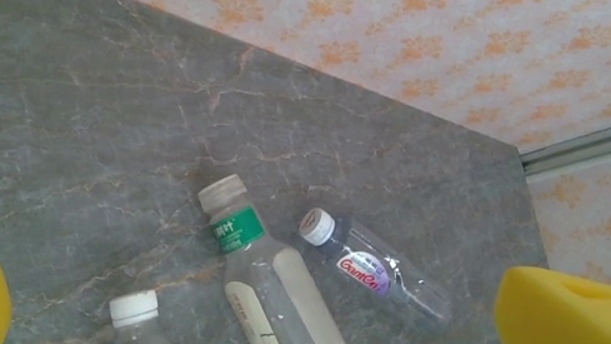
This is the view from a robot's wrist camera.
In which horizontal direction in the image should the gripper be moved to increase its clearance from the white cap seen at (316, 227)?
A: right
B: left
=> B
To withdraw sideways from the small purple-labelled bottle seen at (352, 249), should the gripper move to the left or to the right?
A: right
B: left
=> B
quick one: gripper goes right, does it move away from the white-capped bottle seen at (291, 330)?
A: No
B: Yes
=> A
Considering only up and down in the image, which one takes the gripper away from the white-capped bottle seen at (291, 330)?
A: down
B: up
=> B
